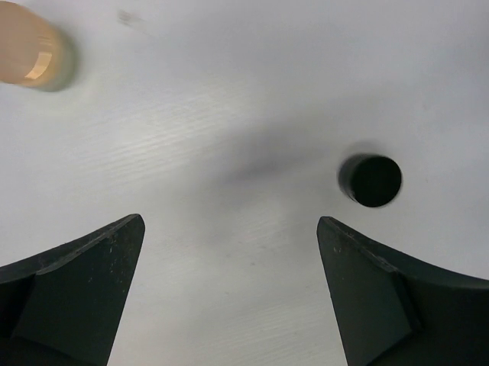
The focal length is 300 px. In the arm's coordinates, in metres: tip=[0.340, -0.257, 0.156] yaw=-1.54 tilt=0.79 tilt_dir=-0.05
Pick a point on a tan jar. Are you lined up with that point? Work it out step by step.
Tan jar: pixel (30, 53)
Spot straight below the gripper: (225, 192)
Offset right in the picture ≈ -0.141 m
Offset up in the picture ≈ 0.106 m
Picture right, in the arm's axes = (cos(yaw), sin(yaw)) = (cos(-1.54), sin(-1.54)) = (0.031, -1.000)
Picture up, in the arm's axes = (-sin(yaw), cos(yaw)) = (1.000, 0.031)
Move = offset right · picture right + offset up · picture up = -0.141 · (0.031, -1.000) + 0.106 · (1.000, 0.031) = (0.102, 0.144) m
Target = tip + move = (0.340, -0.257) + (0.102, 0.144) = (0.442, -0.113) m
Distance to move = √(0.102² + 0.144²) = 0.176 m
Lined up (within 0.02 m)? 0.176 ≥ 0.02, so no
